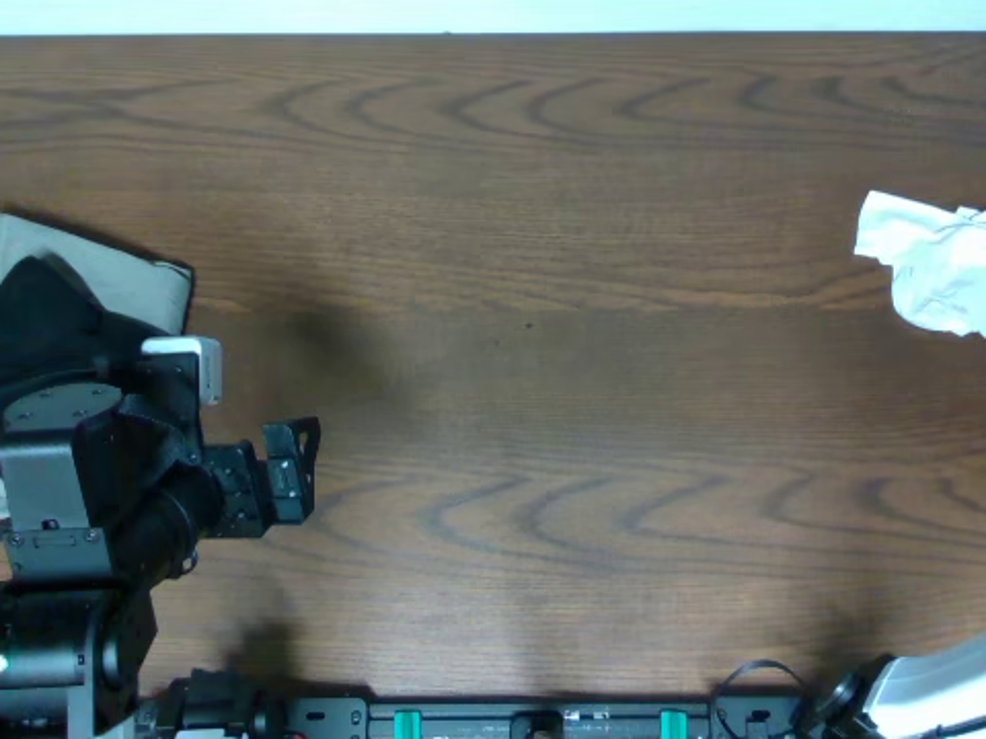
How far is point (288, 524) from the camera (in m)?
0.604
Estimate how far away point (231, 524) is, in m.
0.591
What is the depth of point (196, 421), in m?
0.686
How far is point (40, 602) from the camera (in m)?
0.437
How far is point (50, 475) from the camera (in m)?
0.451
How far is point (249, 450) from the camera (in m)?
0.573
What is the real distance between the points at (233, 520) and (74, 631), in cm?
16.7
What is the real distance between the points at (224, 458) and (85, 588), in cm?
13.7
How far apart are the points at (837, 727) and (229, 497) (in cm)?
47.8
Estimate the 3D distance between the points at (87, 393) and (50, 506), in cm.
6.6
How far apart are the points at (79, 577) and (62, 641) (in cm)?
5.3
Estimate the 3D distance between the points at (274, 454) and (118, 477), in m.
0.123
